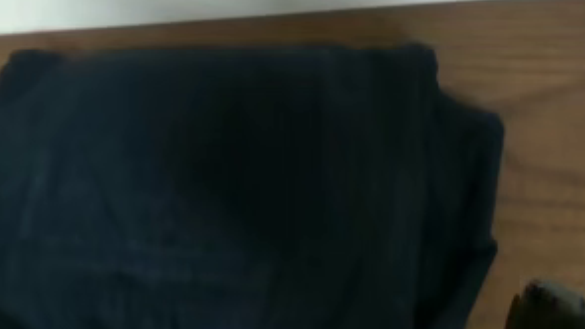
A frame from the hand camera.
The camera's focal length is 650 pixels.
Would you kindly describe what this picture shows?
A blurry close-up shows a dark, folded-looking piece of fabric lying on a brown wood-grain surface, with a pale strip along the top and a dark object in the bottom-right corner.
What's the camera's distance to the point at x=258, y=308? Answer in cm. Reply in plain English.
The camera is separated from the point at x=258, y=308 by 33.0 cm.
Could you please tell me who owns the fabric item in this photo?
I'm sorry, but I can't tell who owns it from the photo.
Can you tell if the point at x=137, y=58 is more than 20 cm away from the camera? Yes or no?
yes
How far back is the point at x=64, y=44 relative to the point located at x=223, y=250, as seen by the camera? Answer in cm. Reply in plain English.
The range offset of the point at x=64, y=44 beyond the point located at x=223, y=250 is 11.4 cm.
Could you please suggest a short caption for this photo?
Dark fabric on a wooden surface
